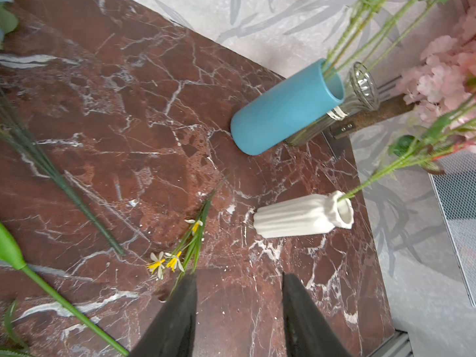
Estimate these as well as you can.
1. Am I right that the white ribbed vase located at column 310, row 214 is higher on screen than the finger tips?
yes
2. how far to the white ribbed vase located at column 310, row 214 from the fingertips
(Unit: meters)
0.274 m
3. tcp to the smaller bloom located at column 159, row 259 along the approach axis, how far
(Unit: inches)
6.0 in
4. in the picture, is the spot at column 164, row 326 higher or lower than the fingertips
lower
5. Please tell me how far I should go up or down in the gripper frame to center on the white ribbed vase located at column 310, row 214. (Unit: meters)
0.137 m down
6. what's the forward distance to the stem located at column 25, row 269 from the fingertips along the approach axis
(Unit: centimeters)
9.9 cm
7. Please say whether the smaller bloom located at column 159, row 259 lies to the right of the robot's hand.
no
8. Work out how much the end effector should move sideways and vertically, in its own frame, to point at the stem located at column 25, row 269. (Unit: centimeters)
23.0 cm left and 11.6 cm down
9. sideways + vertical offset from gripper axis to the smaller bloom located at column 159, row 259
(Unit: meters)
0.112 m left and 0.164 m down
